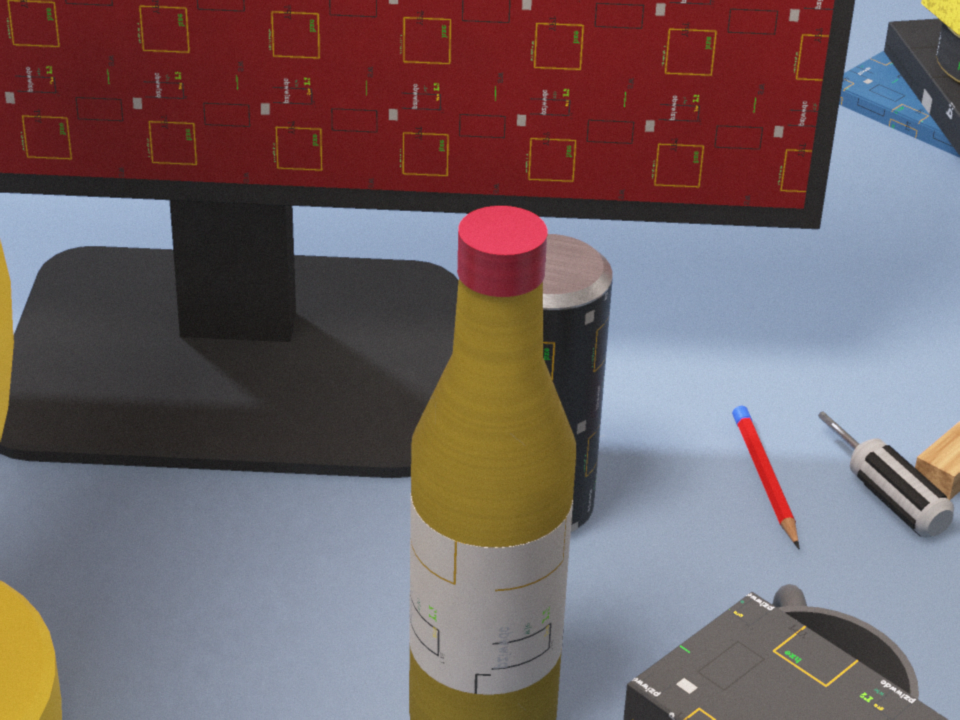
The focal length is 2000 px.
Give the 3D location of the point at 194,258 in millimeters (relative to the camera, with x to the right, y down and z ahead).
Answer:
(-137, -49, 961)

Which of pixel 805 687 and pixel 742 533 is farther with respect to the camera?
pixel 742 533

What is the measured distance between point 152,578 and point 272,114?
0.214 m

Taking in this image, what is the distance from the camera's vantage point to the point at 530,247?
26.08 inches

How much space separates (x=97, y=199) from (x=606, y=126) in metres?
0.342

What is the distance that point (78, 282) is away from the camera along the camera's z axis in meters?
1.025

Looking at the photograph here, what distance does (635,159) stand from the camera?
0.907 metres

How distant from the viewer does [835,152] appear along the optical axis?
117.1 centimetres

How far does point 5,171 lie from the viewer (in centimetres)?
92.4

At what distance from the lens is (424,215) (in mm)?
1104

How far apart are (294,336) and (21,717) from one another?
293 millimetres

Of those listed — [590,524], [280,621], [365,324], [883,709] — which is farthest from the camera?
[365,324]

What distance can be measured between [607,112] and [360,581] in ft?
0.771

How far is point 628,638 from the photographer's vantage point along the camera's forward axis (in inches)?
33.21

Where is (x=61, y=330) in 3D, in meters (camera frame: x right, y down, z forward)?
(-0.208, -0.015, 0.991)

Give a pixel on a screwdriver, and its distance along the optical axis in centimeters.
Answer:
[897, 483], 90.0 centimeters

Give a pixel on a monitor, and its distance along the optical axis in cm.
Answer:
(359, 139), 90.7 cm

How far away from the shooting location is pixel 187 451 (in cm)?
91.9

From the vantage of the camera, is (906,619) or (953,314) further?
(953,314)
